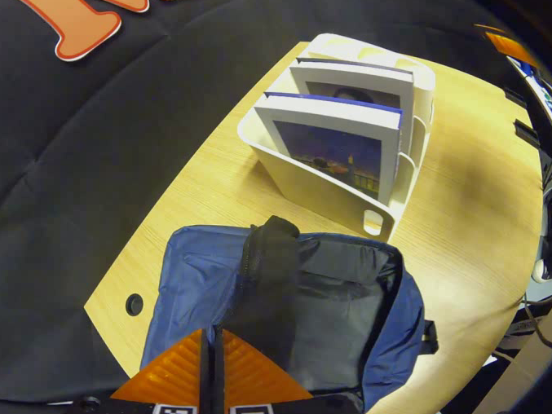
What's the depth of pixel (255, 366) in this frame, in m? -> About 0.096 meters.
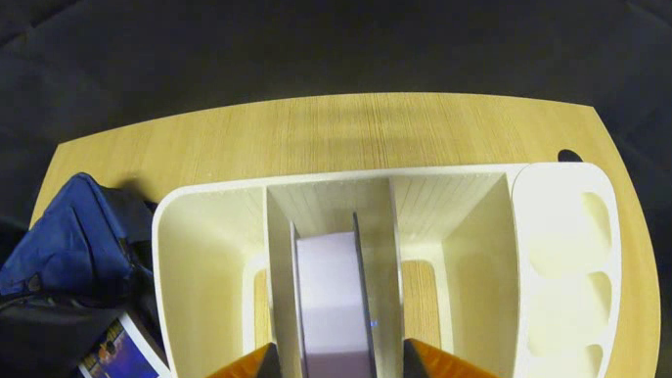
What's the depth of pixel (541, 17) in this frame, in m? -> About 0.248 meters.
